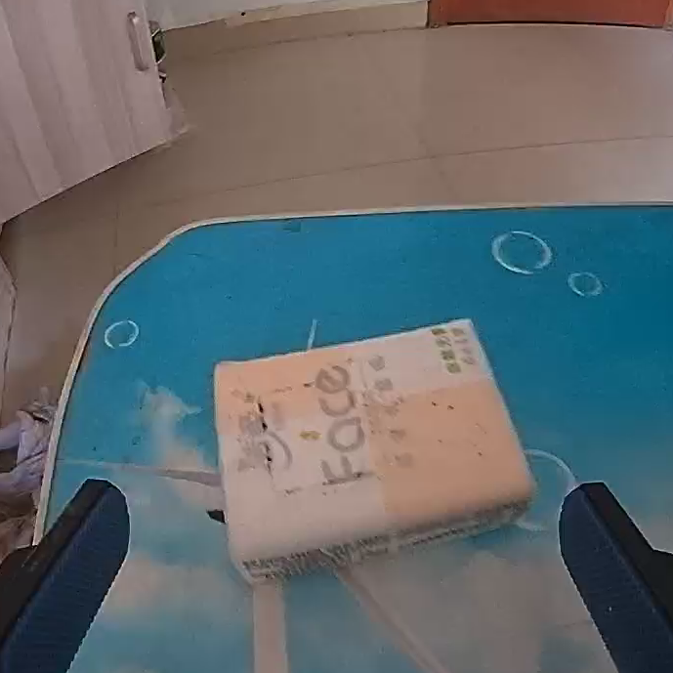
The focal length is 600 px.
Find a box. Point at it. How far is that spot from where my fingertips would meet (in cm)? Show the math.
Where the fingertips would meet: at (340, 478), depth ≈ 13.1 cm
Box: at (373, 446), depth ≈ 11.9 cm
Forward = object depth - fingertip depth = 11.9 - 13.1 = -1.2 cm
Right of the fingertips ≈ 0.7 cm
Down from the fingertips ≈ -1.0 cm
Straight-line distance = √(forward² + right² + down²) = √((-1.2)² + 0.7² + (-1.0)²) = 1.7 cm
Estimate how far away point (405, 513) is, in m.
0.112
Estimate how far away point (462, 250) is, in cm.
18.7
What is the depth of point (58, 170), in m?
0.855
